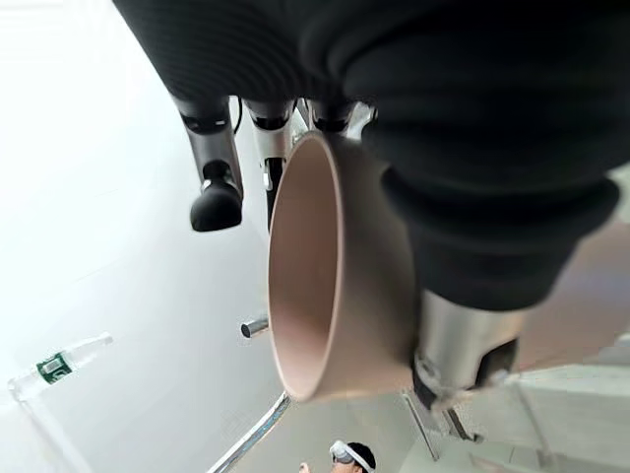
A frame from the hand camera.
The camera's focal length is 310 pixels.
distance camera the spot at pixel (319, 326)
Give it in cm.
16.3 cm.

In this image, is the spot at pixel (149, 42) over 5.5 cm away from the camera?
Yep.

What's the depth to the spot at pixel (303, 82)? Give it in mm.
83 mm.

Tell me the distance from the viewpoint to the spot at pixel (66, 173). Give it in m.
0.950 m.

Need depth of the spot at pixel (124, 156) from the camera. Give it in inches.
41.2 in.

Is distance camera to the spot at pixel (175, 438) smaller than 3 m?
Yep.

